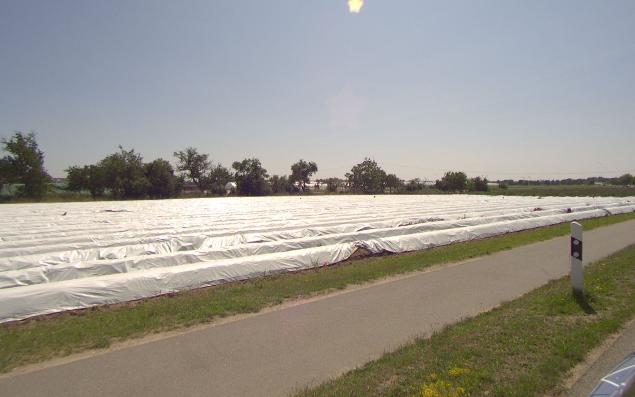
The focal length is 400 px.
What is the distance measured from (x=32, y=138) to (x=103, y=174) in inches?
401

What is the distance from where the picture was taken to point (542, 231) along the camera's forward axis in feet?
56.3

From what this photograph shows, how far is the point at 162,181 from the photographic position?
2514 inches

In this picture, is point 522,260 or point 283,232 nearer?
point 522,260

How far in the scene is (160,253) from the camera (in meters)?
12.1

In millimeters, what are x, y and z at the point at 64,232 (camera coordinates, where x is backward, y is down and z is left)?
(-16013, 1347, 10458)

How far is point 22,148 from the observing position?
164ft

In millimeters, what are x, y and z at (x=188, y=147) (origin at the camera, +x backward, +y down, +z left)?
(-70082, -8715, 23057)

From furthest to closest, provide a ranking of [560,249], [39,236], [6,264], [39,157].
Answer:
1. [39,157]
2. [39,236]
3. [560,249]
4. [6,264]

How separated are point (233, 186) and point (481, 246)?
65.6 m

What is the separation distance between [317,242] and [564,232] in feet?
32.5

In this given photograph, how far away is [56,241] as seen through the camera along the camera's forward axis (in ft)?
45.2

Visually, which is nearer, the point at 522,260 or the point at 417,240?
the point at 522,260

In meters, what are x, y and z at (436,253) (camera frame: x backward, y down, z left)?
(-11.86, 1.52, -3.40)

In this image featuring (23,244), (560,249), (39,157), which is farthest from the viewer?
(39,157)

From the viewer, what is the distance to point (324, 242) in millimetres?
13699

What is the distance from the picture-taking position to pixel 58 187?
204 feet

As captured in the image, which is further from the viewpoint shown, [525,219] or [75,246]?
[525,219]

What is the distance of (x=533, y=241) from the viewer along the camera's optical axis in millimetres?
13910

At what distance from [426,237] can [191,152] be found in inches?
2404

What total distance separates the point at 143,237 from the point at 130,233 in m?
2.04

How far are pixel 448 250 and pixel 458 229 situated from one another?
13.5 ft

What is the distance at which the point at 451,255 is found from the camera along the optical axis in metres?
11.0
